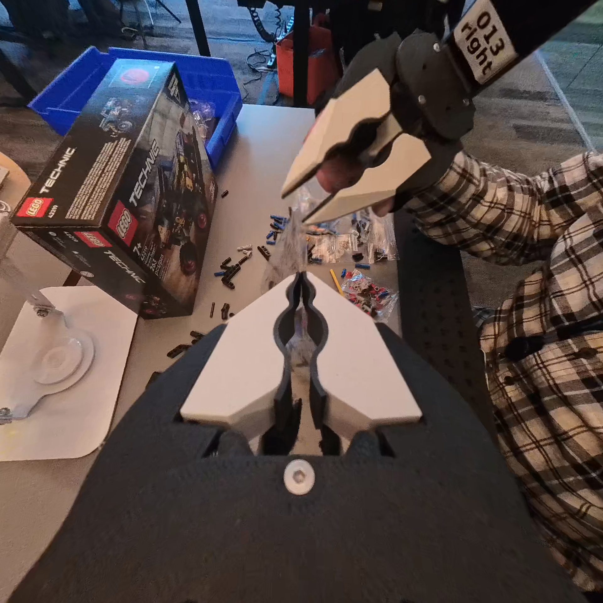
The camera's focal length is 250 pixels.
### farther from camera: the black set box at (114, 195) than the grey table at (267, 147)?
Nope

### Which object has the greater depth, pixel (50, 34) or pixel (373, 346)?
Pixel (50, 34)

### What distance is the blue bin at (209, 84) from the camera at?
52.2 centimetres

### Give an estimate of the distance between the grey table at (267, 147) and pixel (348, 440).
60.3 centimetres

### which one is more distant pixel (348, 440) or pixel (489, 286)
Pixel (489, 286)

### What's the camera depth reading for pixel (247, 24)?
232.2 centimetres

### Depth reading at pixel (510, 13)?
13.7 centimetres

